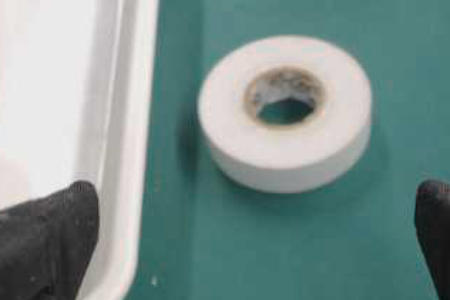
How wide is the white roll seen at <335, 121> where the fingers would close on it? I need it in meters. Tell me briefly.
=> The estimated width of the white roll seen at <335, 121> is 0.074 m.
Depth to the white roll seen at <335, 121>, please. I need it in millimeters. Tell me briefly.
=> The estimated depth of the white roll seen at <335, 121> from the camera is 386 mm.
